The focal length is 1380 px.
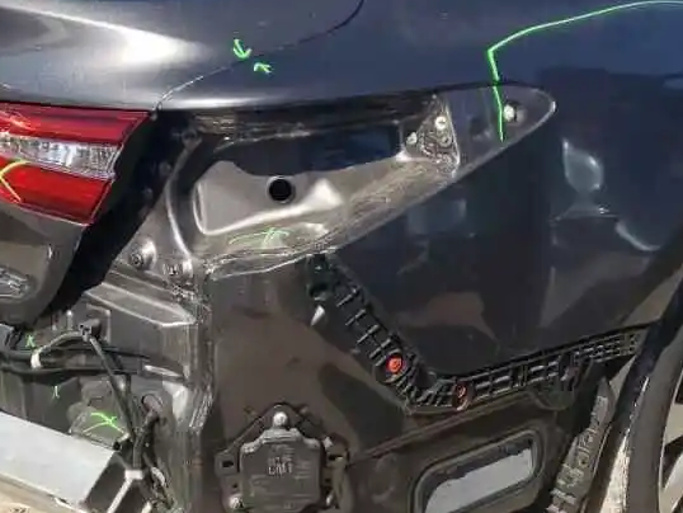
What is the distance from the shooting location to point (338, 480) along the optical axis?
6.75 ft

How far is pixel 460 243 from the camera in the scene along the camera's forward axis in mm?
2021

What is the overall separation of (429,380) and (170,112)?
0.55 metres

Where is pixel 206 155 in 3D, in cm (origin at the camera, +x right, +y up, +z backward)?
(-19, 14, -197)

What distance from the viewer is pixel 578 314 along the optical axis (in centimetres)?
221

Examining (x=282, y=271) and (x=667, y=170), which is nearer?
(x=282, y=271)

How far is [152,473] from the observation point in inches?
81.6

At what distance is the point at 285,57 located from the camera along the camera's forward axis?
76.5 inches

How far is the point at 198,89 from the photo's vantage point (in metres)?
1.91

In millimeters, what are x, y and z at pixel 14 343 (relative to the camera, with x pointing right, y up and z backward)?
(-497, -130, -2191)

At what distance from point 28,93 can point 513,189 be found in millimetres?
719

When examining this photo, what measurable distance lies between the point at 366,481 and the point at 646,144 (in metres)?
0.72

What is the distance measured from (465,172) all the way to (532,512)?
729 mm

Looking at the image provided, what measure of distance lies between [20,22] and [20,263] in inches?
14.1

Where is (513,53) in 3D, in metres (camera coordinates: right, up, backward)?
(0.27, 0.31, -2.11)

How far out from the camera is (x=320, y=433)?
6.62 feet

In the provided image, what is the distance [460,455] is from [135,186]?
2.15ft

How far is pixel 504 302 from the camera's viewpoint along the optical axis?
2104mm

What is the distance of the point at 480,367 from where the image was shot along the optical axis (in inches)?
83.3
